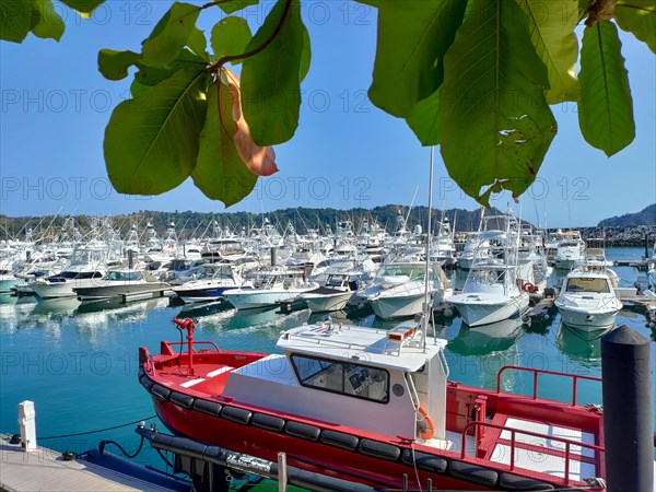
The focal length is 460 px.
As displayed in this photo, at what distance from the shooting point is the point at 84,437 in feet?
29.4

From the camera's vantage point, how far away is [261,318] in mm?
20609

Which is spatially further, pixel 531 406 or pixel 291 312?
pixel 291 312

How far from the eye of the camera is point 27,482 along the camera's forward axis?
548 centimetres

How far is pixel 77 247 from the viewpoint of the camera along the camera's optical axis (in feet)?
104

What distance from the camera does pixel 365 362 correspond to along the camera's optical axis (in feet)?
18.9

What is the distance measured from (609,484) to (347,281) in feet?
72.1

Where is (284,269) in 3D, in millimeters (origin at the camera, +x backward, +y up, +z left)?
(-24969, -1276, 2344)

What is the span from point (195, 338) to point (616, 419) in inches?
699

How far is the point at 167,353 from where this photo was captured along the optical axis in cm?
927

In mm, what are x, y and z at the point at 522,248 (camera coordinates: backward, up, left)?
(-30453, -181, -12846)

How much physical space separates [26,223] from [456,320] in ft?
198

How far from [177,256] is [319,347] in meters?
36.6

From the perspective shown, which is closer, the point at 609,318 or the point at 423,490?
the point at 423,490

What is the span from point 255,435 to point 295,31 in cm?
622

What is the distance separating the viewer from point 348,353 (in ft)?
19.7

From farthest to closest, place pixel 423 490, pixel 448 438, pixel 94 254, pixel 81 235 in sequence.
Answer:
pixel 81 235 > pixel 94 254 > pixel 448 438 > pixel 423 490

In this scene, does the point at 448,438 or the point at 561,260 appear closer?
the point at 448,438

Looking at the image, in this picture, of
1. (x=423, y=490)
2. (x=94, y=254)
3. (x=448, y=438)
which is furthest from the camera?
(x=94, y=254)

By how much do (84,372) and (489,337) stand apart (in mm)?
13318

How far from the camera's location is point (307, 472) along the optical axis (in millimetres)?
5203

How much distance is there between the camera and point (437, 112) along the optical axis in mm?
495

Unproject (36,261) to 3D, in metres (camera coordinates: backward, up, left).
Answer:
(-38.59, -1.33, 24.44)
